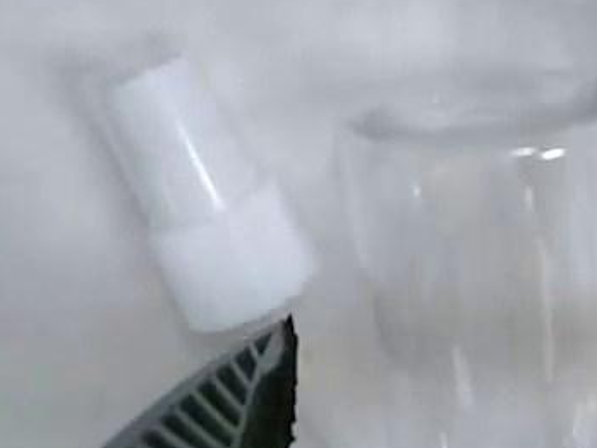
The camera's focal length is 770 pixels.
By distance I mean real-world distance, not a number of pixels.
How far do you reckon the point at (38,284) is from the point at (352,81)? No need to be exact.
3 inches

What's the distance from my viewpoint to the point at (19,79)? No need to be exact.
5 inches

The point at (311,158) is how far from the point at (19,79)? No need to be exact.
2 inches

